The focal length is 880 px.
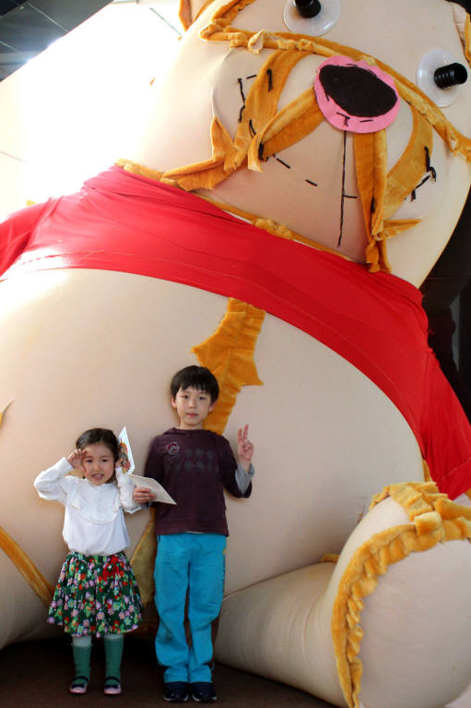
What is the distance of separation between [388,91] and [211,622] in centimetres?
145

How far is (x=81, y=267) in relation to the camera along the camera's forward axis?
2.25m

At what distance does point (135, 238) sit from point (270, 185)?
40 cm

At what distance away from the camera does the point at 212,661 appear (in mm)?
2156

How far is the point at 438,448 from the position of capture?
2579 mm

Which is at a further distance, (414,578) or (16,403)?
(16,403)

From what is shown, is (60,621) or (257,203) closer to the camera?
(60,621)

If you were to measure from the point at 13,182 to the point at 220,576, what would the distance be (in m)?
3.08

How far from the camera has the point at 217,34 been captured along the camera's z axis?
8.19ft

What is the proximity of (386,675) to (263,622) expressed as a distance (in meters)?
0.39

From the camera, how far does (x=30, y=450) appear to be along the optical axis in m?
2.05

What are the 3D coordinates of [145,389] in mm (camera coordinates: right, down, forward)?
(-219, 85, 2120)

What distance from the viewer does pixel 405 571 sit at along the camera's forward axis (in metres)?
1.73

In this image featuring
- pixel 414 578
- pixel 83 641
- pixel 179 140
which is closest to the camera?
pixel 414 578

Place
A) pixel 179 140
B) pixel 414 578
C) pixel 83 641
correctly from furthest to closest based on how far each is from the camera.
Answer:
pixel 179 140 → pixel 83 641 → pixel 414 578

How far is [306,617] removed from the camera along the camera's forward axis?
1978 millimetres

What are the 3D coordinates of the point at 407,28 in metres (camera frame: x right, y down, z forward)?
(0.49, -0.92, 2.53)

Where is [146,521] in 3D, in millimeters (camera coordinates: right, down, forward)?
(-220, 411, 2142)

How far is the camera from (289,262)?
2303 millimetres

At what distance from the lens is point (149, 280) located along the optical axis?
2.21m

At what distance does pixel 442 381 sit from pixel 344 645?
42.3 inches

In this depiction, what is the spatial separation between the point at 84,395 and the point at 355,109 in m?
1.03

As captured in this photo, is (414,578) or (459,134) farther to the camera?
(459,134)
